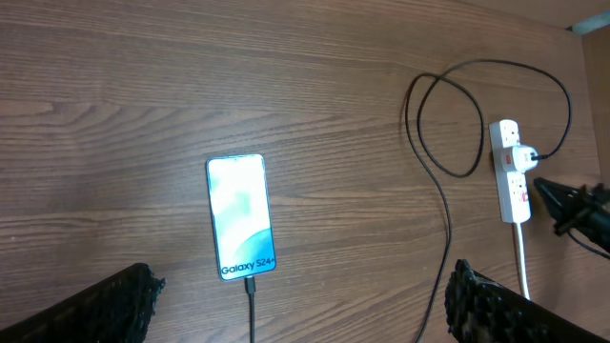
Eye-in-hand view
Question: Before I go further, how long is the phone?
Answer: 15.7 cm

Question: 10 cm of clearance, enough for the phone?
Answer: Yes

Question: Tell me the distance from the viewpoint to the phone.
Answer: 40.8 cm

